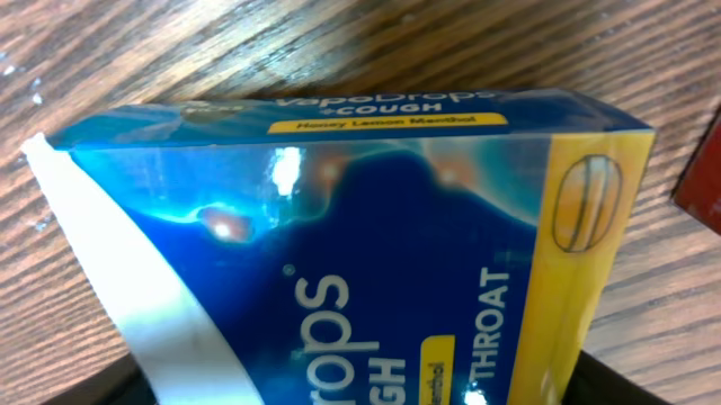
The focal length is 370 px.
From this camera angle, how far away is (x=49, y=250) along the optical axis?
9.0 centimetres

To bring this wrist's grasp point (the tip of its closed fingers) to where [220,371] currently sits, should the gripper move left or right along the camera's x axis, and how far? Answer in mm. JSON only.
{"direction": "left", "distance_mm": 22}

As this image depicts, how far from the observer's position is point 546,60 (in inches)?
2.62

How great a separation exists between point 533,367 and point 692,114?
5.8 centimetres

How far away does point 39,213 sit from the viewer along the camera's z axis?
0.278ft

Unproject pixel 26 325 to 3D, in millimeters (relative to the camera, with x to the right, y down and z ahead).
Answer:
(-92, 35, 101)

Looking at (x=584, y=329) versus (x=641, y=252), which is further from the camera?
(x=641, y=252)

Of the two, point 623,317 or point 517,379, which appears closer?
point 517,379

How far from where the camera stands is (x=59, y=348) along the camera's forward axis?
0.105 metres

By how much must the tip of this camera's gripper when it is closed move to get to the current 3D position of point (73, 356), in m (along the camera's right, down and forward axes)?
(-0.083, 0.011, 0.012)

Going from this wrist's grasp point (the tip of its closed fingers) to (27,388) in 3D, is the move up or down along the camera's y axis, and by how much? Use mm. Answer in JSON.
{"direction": "down", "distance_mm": 24}

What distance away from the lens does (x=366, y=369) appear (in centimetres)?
5.9

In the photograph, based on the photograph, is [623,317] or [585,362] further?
[623,317]

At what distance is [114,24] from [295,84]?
34 mm

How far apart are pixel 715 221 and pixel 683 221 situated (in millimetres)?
14

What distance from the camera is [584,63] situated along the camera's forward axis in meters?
0.066

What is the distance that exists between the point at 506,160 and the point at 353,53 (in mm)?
37

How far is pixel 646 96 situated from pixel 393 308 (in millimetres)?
63

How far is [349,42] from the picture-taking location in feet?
0.218

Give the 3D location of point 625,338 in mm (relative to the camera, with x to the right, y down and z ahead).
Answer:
(72, 37, 97)

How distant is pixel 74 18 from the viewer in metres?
0.066

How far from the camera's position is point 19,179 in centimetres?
8.1

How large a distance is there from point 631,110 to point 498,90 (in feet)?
0.088

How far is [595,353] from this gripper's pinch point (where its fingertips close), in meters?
0.066

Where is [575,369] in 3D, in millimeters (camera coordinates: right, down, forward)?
(38, 30, 64)
